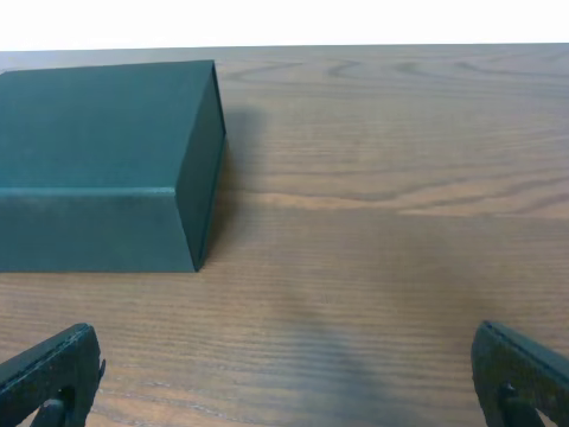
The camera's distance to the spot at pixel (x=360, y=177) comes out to 13.8 inches.
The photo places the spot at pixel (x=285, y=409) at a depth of 8.4 inches.
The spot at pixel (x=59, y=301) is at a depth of 10.6 inches.
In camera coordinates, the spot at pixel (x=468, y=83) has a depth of 18.3 inches.
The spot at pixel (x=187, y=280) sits 11.0 inches from the camera.
